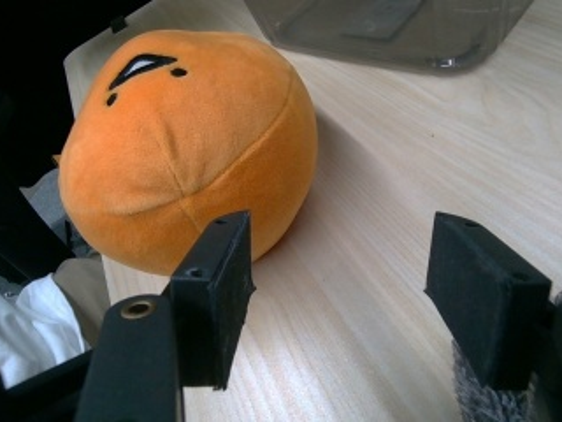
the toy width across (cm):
9.8
